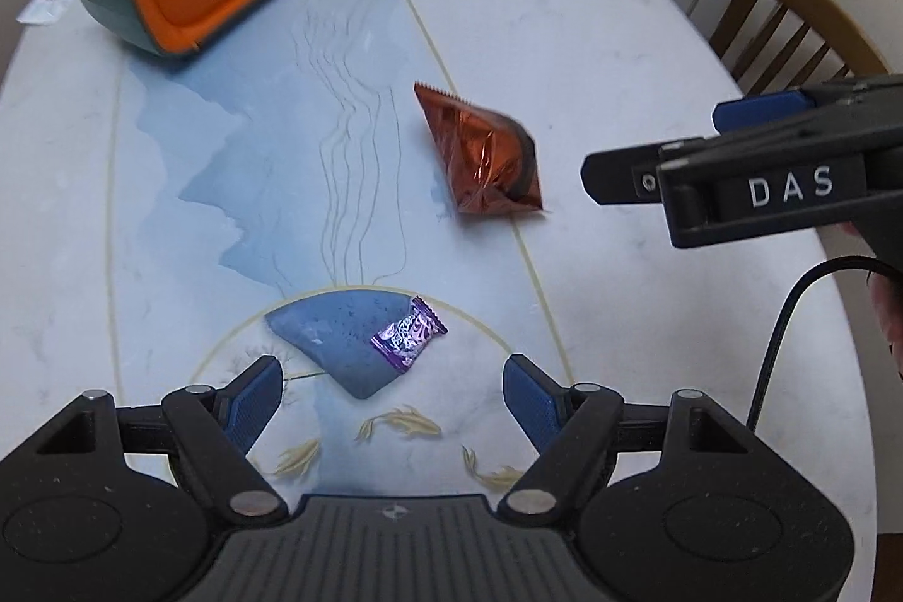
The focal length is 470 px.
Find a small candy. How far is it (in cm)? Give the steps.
Pixel: (403, 338)
Edges: (385, 357), (432, 312)
Size in the image = √((432 - 385)² + (357 - 312)²) = 65 px
Physical size ≈ 4.0 cm
Distance from the camera = focal length · physical size / size in the image = 470 · 4.0 / 65 = 28.9 cm
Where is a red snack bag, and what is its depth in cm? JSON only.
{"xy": [487, 154], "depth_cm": 27.0}
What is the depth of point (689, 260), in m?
0.31
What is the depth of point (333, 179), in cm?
33.3
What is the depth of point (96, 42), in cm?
40.1
